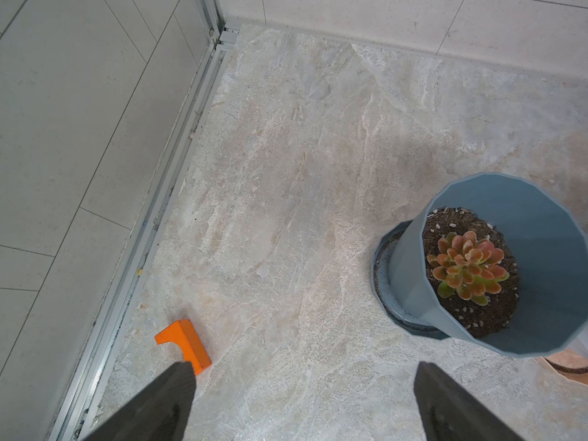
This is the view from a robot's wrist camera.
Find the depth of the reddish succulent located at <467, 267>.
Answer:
21.5 centimetres
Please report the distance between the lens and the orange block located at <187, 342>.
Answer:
26.8 centimetres
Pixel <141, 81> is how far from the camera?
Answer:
36.1 centimetres
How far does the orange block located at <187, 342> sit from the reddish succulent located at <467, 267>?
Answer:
29.1 centimetres
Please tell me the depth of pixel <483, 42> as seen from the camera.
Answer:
39.5 centimetres
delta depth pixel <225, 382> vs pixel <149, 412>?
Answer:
21.4 centimetres
